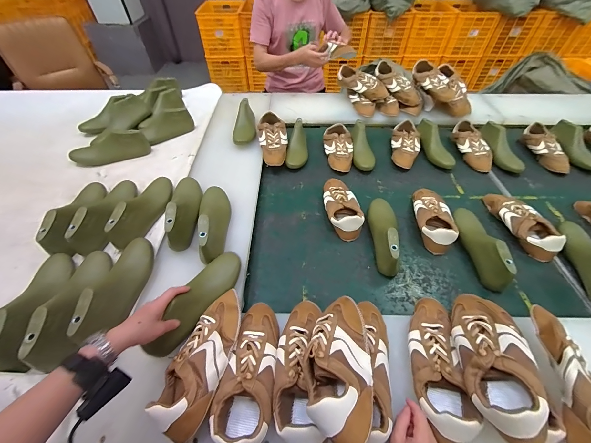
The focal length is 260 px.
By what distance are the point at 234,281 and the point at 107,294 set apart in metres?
0.25

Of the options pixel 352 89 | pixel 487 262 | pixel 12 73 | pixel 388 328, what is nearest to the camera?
pixel 388 328

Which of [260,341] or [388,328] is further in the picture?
[388,328]

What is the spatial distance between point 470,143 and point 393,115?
1.055 ft

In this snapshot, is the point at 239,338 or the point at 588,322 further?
the point at 588,322

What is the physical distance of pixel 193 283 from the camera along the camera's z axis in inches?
21.74

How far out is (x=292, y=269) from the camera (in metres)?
0.69

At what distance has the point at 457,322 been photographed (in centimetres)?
49.8

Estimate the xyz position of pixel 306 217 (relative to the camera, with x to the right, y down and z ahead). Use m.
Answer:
(0.035, -0.012, 0.804)

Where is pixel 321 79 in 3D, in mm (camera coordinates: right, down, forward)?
(146, -796, 1453)

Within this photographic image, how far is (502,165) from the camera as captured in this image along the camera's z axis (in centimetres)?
95.4

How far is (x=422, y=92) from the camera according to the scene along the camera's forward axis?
3.637ft

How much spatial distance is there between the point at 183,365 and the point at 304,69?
4.672ft

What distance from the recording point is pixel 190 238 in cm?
66.5

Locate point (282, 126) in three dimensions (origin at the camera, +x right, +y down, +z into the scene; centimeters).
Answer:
(-4.8, -35.7, 96.6)

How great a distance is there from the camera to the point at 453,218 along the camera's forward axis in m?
0.76

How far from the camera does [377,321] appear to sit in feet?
1.71

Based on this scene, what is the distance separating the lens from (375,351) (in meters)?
0.47

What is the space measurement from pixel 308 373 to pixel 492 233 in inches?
27.63

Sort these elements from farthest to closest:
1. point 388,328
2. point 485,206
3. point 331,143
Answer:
1. point 331,143
2. point 485,206
3. point 388,328

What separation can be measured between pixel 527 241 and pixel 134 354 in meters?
0.96

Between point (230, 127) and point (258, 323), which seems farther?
point (230, 127)

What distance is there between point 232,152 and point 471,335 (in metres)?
0.85
